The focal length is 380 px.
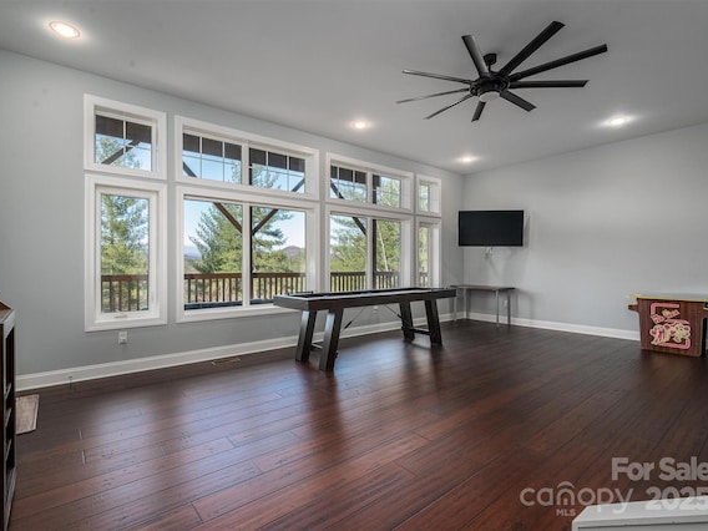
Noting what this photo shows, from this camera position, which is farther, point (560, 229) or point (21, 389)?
point (560, 229)

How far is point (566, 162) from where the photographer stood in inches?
255

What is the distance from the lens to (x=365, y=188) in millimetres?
6330

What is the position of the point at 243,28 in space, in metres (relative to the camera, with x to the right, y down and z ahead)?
(-0.87, -1.88, 2.98)

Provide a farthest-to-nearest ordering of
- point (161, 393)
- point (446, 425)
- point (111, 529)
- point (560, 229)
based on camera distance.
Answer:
1. point (560, 229)
2. point (161, 393)
3. point (446, 425)
4. point (111, 529)

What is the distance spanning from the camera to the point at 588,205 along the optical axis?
622cm

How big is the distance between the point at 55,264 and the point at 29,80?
5.46 ft

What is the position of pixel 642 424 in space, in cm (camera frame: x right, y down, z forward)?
(206, 114, 280)

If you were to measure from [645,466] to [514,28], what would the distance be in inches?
123

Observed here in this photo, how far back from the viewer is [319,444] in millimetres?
2416

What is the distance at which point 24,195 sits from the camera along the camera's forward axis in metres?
3.31

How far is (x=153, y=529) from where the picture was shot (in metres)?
1.63

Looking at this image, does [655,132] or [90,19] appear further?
[655,132]

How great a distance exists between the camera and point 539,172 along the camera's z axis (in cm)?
681

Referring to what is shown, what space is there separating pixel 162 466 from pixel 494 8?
373cm

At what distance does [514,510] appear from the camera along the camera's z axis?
5.94 ft

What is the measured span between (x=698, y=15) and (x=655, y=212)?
3423 mm

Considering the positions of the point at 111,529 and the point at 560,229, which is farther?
the point at 560,229

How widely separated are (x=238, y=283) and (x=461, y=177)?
524 centimetres

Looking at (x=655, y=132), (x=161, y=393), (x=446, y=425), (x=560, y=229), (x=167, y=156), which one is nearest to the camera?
(x=446, y=425)

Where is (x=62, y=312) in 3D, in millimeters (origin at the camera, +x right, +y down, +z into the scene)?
(-2743, 440, 3493)

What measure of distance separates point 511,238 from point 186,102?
5497 mm

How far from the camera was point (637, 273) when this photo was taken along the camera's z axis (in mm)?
5754
